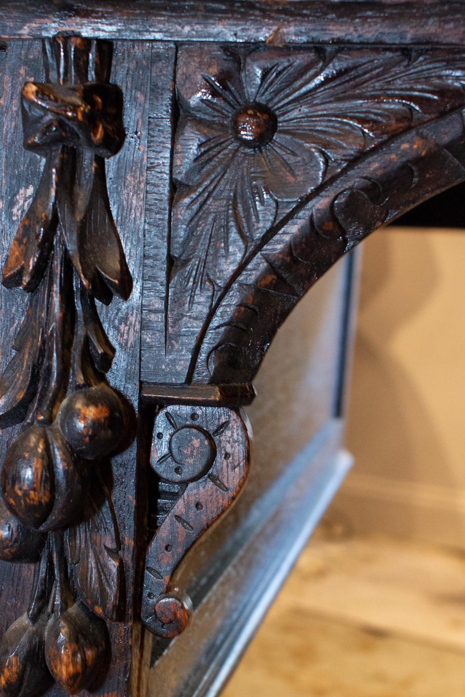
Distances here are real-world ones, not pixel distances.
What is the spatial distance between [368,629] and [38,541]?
169 centimetres

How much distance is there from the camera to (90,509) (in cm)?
49

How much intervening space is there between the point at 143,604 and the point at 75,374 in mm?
133

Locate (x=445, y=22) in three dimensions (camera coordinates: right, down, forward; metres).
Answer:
(0.10, -0.16, 0.44)

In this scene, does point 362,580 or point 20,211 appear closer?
point 20,211

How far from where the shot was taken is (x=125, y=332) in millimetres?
481

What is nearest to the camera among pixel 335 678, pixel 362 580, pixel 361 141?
pixel 361 141

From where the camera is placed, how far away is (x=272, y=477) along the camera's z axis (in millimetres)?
880

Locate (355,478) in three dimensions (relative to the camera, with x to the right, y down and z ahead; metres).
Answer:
(0.38, 0.40, 2.81)

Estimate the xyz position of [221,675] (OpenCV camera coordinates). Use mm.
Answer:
(-8, 248, 685)

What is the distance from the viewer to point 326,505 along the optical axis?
1163 mm

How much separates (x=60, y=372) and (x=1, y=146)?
123mm

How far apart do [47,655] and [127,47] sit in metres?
0.32

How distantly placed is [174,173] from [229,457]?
153mm

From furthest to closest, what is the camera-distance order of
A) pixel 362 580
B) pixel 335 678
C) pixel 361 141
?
1. pixel 362 580
2. pixel 335 678
3. pixel 361 141

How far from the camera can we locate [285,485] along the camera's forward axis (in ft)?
3.13

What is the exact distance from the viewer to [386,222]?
0.48m

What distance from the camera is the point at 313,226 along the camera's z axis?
47cm

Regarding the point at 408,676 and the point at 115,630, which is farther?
the point at 408,676

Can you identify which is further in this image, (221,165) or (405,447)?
(405,447)

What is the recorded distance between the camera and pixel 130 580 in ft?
1.60

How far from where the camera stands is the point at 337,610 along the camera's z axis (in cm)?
214

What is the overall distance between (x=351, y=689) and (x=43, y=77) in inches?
60.2
